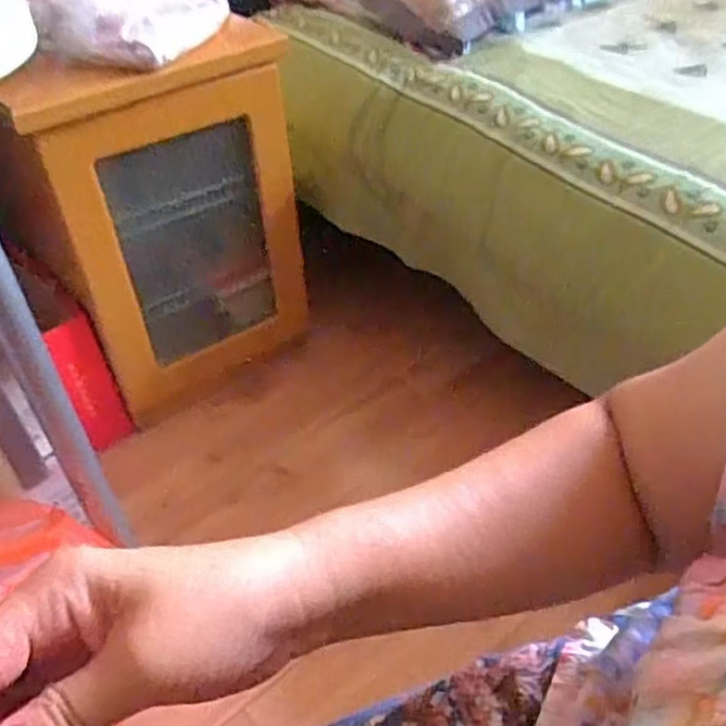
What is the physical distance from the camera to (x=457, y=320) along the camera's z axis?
4.185ft

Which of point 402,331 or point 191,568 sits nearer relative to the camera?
point 191,568

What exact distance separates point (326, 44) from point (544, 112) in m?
0.421

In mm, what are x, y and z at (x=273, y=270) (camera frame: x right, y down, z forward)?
(-147, -154, 1258)

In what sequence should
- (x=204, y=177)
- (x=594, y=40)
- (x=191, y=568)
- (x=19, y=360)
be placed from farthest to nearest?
(x=594, y=40)
(x=204, y=177)
(x=19, y=360)
(x=191, y=568)

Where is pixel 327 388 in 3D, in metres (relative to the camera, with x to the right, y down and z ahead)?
(-0.061, 0.045, 1.324)

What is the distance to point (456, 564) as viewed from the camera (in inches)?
12.86

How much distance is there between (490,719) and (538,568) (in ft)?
0.384

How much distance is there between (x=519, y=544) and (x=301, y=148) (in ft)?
3.305

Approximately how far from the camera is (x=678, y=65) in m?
1.105

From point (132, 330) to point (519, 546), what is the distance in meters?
0.946

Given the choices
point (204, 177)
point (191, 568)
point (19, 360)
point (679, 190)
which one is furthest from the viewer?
point (204, 177)

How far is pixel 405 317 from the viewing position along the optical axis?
130.6cm

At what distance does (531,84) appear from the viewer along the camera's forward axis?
1.092 m

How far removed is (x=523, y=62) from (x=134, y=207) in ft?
2.039

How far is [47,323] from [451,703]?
0.896 m

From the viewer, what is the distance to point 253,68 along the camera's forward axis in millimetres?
1035

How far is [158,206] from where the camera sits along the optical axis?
3.562 ft

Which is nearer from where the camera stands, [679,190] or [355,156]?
[679,190]

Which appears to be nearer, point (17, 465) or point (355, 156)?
point (17, 465)

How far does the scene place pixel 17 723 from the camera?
0.241 m

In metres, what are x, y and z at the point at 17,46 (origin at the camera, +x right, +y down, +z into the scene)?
(-0.272, -0.250, 0.615)

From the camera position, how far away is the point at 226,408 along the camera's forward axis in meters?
1.296
